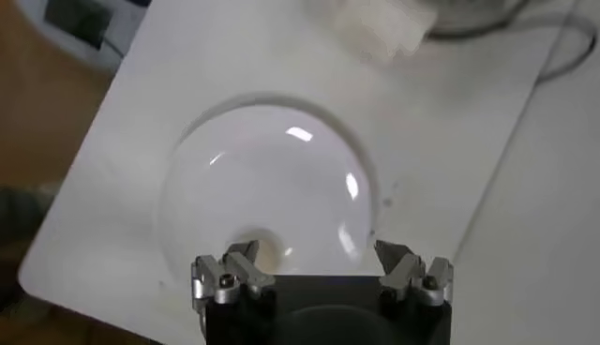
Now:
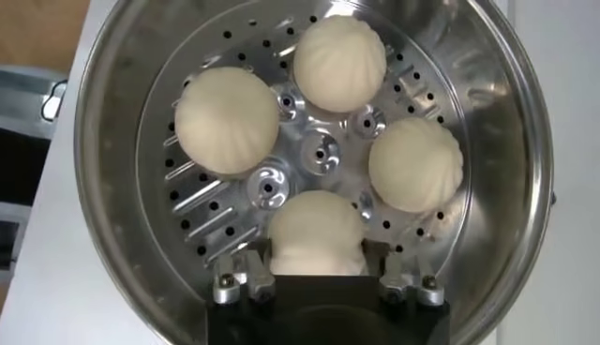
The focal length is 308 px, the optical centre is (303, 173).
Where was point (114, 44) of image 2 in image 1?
out of view
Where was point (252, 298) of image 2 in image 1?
on the gripper
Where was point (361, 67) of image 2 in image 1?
out of view
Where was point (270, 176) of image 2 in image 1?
out of view
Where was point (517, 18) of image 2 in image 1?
out of view
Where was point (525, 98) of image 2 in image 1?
out of view
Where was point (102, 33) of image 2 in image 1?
out of view
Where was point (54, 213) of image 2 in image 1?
out of view
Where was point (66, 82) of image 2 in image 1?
out of view
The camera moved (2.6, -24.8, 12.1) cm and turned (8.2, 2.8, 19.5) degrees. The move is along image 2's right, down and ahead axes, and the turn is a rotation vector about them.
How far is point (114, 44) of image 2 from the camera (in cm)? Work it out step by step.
Same point in image 1: out of view, so can't triangulate
Depth: about 17.1 cm
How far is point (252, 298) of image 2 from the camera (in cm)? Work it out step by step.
Same point in image 1: it moves with the camera, so can't triangulate
Depth: about 14.3 cm
